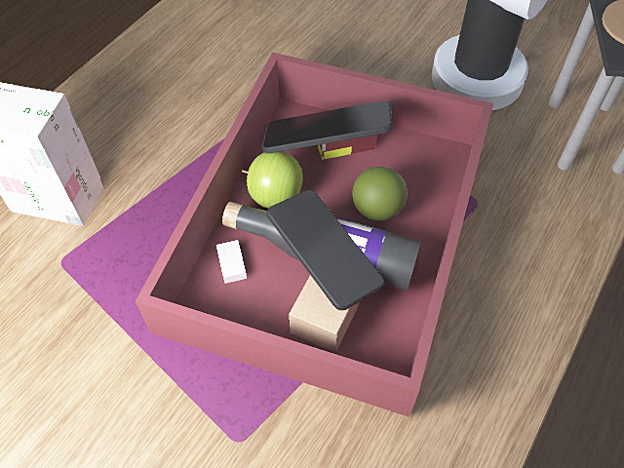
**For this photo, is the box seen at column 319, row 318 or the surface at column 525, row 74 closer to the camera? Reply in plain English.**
That would be the box seen at column 319, row 318.

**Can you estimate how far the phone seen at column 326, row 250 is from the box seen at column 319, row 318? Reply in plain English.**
It comes to 3.0 in.

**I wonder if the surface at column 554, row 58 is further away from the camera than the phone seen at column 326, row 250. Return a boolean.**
True

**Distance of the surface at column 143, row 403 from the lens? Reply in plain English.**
Approximately 27.4 in.

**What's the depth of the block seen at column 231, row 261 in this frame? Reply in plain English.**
About 30.4 in from the camera.

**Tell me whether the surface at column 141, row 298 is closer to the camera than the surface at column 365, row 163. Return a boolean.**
True

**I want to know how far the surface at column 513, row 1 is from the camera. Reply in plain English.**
Roughly 30.8 in.

